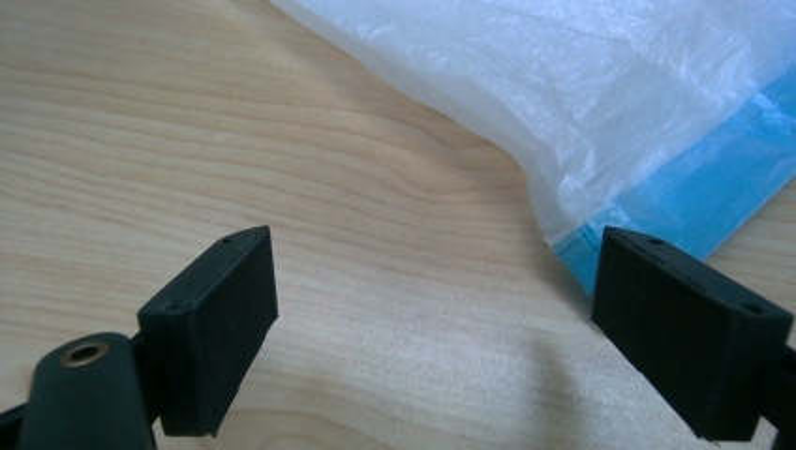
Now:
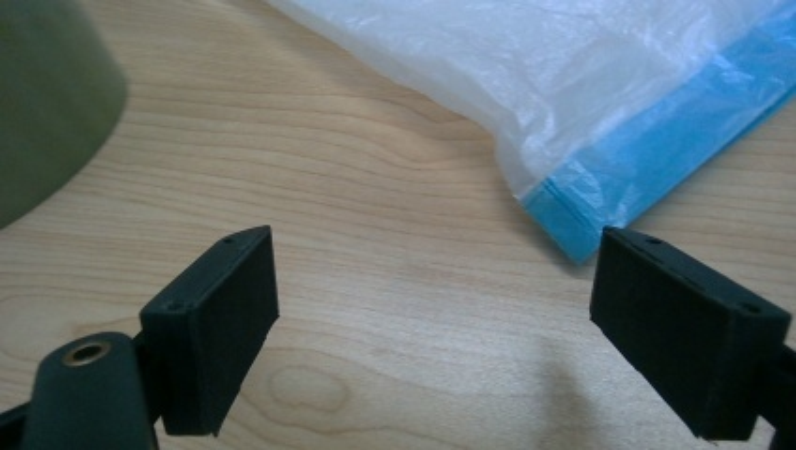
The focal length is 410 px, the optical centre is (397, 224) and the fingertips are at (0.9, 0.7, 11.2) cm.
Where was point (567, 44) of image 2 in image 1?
[602, 70]
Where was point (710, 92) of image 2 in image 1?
[752, 134]
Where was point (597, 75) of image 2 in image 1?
[637, 109]
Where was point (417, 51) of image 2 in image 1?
[440, 67]
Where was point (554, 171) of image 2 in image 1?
[594, 217]
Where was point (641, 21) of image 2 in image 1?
[677, 51]
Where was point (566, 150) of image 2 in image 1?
[606, 194]
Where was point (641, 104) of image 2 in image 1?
[681, 143]
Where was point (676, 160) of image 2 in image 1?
[724, 210]
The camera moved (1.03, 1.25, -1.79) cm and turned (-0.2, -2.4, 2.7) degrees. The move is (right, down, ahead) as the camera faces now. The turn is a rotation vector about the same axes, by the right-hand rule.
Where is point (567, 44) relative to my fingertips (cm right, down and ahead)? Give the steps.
Same point in image 1: (602, 70)
Lens distortion: small
Corrected for the turn = (602, 70) rotated by (0.2, 2.4, -2.7) degrees = (616, 55)
Shift in x = 616 − 567 = 49 px
Pixels from centre = 616 − 397 = 219 px
Depth = (focal length × move right − pixels from centre × move ahead) ÷ shift = (410 × 1.03 − 219 × (-1.79)) ÷ 49 = (422.3 − (-392.01)) ÷ 49 = 814.31 ÷ 49 = 16.6 cm
Right of the camera ≈ 7.0 cm
Down from the camera ≈ -7.4 cm
Offset = (right, down, depth) − fingertips = (7.0, -7.4, 16.6) − (0.9, 0.7, 11.2) = (6.1, -8.1, 5.4) cm
Between the fingers? no
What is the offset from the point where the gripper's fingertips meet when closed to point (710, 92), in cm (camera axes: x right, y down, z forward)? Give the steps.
Same point in image 1: (752, 134)
Lens distortion: small
Corrected for the turn = (752, 134) rotated by (0.2, 2.4, -2.7) degrees = (779, 111)
Shift in x = 779 − 710 = 69 px
Pixels from centre = 779 − 397 = 382 px
Depth = (focal length × move right − pixels from centre × move ahead) ÷ shift = (410 × 1.03 − 382 × (-1.79)) ÷ 69 = (422.3 − (-683.78)) ÷ 69 = 1106.08 ÷ 69 = 16.0 cm
Right of the camera ≈ 12.4 cm
Down from the camera ≈ -5.2 cm
Offset = (right, down, depth) − fingertips = (12.4, -5.2, 16.0) − (0.9, 0.7, 11.2) = (11.5, -5.9, 4.8) cm
Between the fingers? no
